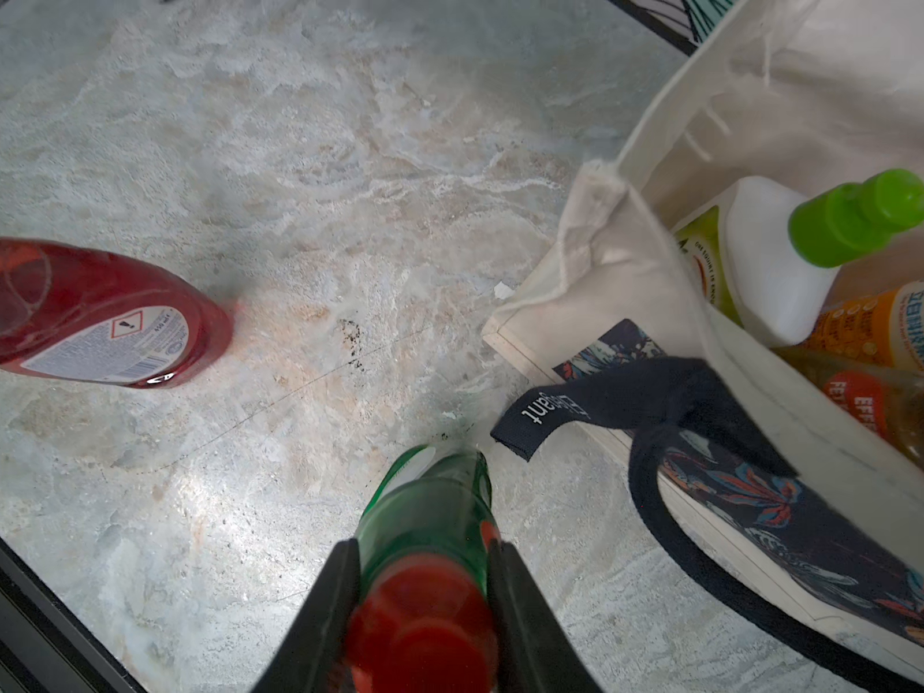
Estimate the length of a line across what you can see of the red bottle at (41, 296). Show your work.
Actual size: about 6.7 cm
Opposite edges: (30, 375), (49, 241)
Size in the image = sqrt((49 - 30)^2 + (375 - 241)^2) = 135 px
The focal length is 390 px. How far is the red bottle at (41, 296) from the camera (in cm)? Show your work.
Depth = focal length * actual size / size in the image = 390 * 6.7 / 135 = 19.4 cm
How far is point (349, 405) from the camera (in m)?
0.33
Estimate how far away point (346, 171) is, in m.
0.37
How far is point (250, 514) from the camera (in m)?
0.31
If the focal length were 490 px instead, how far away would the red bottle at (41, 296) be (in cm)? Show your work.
Depth = focal length * actual size / size in the image = 490 * 6.7 / 135 = 24.3 cm
